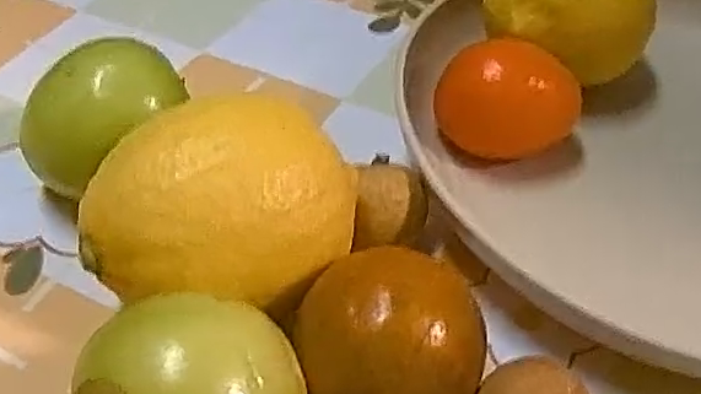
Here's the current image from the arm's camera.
Q: From the camera's view, to catch the green fruit at pixel (102, 86) before it topples sideways into the small orange at pixel (503, 97), put the support on its right or left side?
A: right
Q: Sweeping the small orange at pixel (503, 97) farther from the green fruit at pixel (102, 86): fingers go on which side of the small orange at pixel (503, 97), right or left, in the camera view?
A: left
